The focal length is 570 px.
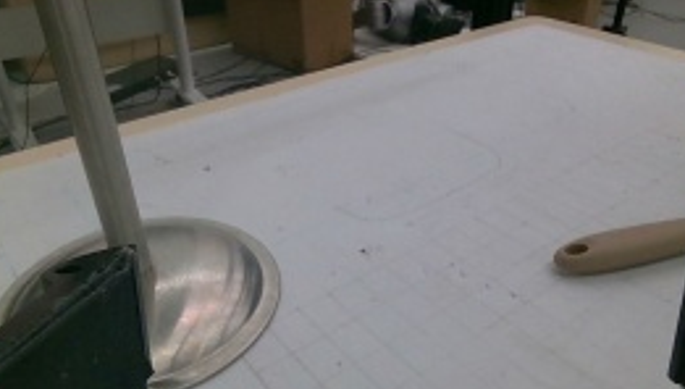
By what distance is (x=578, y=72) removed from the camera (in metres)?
0.602

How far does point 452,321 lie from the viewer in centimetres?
28.7

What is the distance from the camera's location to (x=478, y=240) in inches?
13.68

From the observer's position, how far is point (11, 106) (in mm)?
1827

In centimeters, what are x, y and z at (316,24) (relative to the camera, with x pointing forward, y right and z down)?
(232.3, -10.3, -66.7)

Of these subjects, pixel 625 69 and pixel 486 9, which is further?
pixel 486 9

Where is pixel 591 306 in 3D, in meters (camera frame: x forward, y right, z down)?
(0.295, 0.132, 0.059)

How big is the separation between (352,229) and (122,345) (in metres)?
0.282

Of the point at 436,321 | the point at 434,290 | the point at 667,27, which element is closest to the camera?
the point at 436,321

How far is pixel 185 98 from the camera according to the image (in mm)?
2144

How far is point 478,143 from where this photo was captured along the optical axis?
0.462m

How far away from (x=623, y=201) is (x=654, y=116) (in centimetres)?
16.1

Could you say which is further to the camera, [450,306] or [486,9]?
[486,9]

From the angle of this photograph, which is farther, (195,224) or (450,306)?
(195,224)

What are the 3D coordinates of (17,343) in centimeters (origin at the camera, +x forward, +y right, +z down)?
(6.1, -3.6, 1.6)

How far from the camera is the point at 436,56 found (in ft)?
2.126

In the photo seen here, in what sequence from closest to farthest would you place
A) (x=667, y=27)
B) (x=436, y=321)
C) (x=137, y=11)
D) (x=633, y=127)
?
(x=436, y=321), (x=633, y=127), (x=137, y=11), (x=667, y=27)

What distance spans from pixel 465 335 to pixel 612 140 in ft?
0.874

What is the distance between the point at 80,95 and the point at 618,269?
0.288 metres

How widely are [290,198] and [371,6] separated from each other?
2.443 metres

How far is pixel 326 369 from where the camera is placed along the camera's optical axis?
26.3 centimetres

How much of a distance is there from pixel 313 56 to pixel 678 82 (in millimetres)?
1910

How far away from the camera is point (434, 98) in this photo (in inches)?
21.38
